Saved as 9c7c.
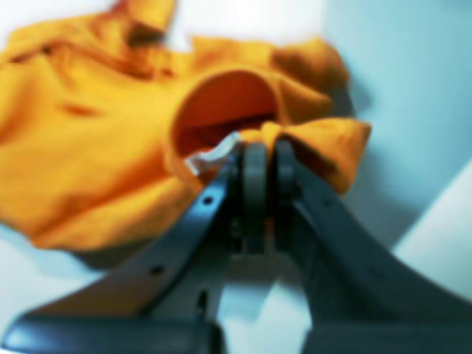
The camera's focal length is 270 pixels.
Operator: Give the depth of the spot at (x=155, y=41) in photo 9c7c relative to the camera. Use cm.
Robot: ~33.0 cm.
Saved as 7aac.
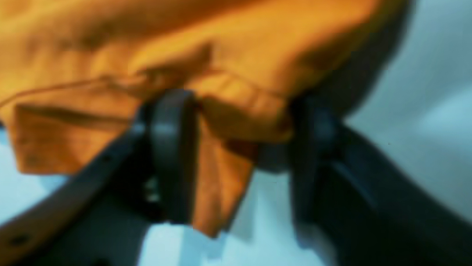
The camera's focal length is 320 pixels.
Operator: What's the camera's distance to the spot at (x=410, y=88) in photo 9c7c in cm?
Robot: ~23.8 cm.
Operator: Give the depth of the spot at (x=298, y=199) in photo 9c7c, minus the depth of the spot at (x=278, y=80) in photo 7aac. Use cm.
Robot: -2.0 cm.
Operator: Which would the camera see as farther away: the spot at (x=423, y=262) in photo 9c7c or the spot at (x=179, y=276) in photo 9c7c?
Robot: The spot at (x=423, y=262) in photo 9c7c.
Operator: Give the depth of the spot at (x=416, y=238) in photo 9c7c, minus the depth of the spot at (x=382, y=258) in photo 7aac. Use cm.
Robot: 12.6 cm.
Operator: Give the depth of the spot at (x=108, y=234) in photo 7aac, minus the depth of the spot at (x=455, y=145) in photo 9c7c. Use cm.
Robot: -13.3 cm.
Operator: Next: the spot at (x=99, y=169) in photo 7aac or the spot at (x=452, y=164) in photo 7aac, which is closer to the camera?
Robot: The spot at (x=99, y=169) in photo 7aac.
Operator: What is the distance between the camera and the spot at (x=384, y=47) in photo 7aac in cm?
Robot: ~10.7 cm.
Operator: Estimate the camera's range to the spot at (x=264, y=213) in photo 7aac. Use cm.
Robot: ~12.4 cm.
